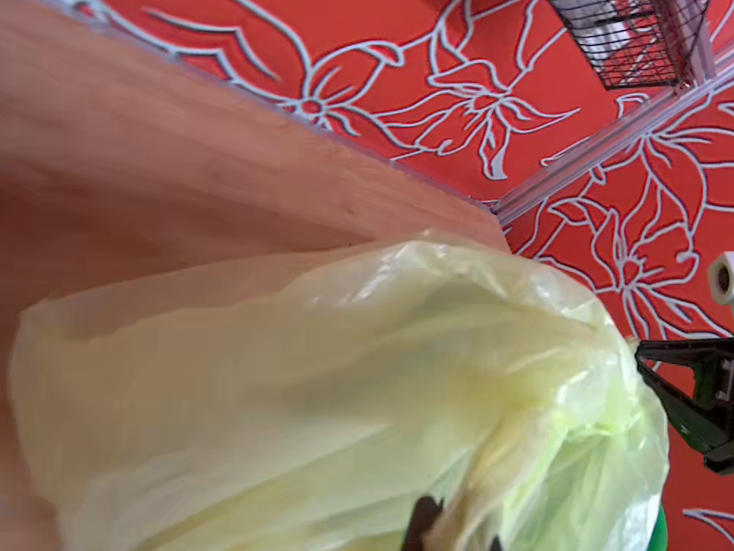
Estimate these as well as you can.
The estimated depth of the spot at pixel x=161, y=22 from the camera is 42.6 cm.
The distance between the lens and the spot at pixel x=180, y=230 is 36.5 cm.
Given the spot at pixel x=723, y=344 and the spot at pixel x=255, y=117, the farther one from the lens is the spot at pixel x=255, y=117.
